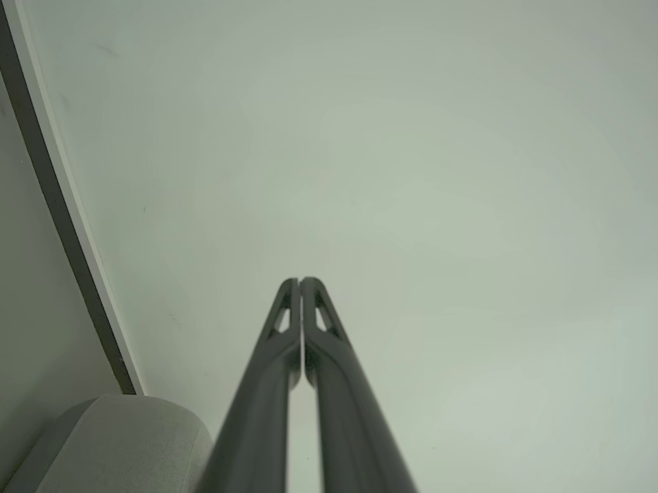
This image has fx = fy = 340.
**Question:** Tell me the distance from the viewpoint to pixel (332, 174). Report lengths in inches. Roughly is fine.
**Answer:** The depth is 25 in.

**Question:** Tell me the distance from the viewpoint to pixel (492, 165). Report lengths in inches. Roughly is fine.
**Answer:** The depth is 25 in.

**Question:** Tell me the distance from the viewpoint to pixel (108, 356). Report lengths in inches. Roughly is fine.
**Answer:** The depth is 31 in.

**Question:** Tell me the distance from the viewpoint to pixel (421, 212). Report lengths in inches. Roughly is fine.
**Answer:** The depth is 26 in.

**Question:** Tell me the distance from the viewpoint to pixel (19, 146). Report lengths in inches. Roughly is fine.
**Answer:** The depth is 21 in.

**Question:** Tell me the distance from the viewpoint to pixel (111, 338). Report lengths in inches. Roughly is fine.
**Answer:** The depth is 30 in.

